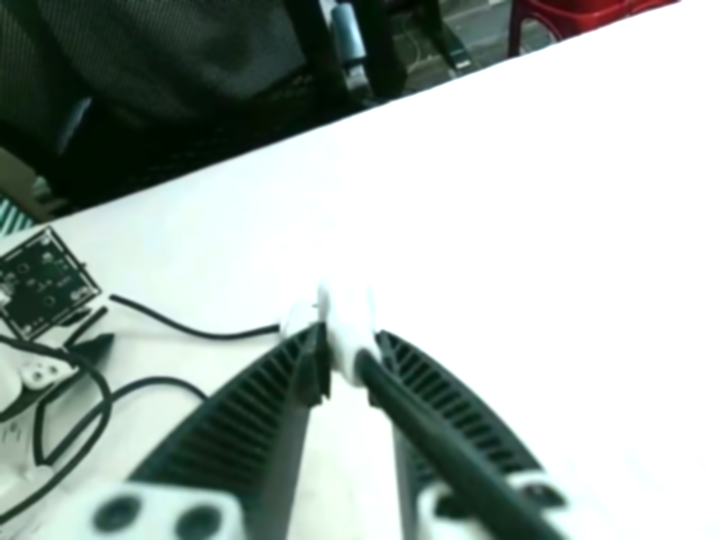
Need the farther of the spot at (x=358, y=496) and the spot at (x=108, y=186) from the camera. In this photo, of the spot at (x=358, y=496) and the spot at (x=108, y=186), the more distant one is the spot at (x=108, y=186).
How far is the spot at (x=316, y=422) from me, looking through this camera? Looking through the camera, the spot at (x=316, y=422) is about 0.270 m away.
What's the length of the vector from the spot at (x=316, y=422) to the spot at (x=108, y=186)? The Euclidean distance from the spot at (x=316, y=422) to the spot at (x=108, y=186) measures 0.440 m.
